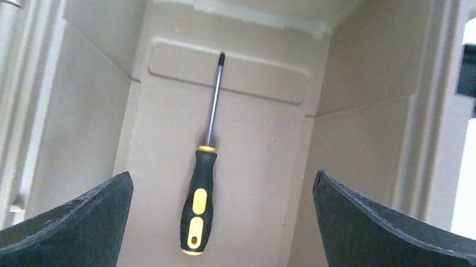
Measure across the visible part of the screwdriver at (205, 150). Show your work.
Actual size ≈ 20.1 cm
Opposite edges: (191, 254), (220, 53)
Size in pixels = √((220 − 191)² + (254 − 53)²) = 203 px
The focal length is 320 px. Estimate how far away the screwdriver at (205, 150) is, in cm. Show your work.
Distance from the camera = focal length × actual size / size in pixels = 320 × 20.1 / 203 = 31.7 cm
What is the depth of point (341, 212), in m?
0.113
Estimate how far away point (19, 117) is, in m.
0.156
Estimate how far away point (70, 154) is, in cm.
20.5
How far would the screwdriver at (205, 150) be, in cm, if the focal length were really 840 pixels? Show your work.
Distance from the camera = focal length × actual size / size in pixels = 840 × 20.1 / 203 = 83.2 cm
